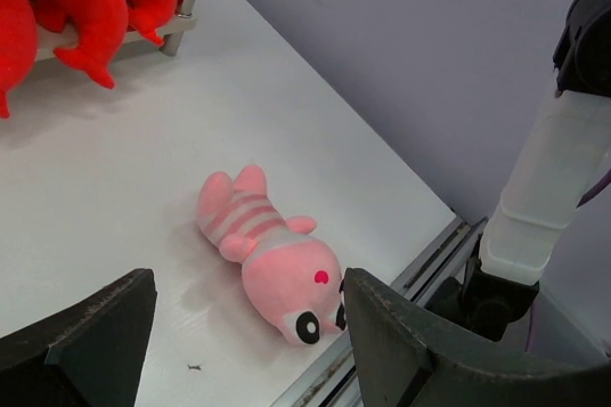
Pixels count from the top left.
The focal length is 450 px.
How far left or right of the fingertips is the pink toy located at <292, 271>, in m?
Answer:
Right 0.030 m
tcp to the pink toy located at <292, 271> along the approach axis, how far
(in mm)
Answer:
About 140 mm
